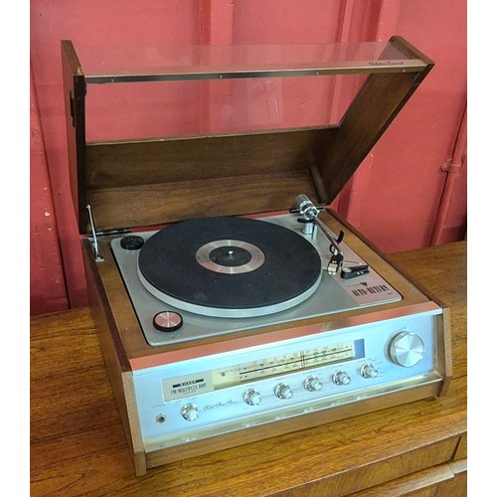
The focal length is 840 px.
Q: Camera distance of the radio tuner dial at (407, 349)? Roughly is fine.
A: 102 centimetres.
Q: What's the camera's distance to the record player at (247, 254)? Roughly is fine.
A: 109 centimetres.
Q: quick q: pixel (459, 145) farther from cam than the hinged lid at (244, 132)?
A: Yes.
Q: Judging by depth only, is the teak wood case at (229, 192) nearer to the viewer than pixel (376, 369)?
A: No.
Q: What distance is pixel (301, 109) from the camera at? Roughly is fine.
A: 117 centimetres.
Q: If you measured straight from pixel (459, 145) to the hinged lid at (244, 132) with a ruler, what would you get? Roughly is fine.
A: 52 centimetres.
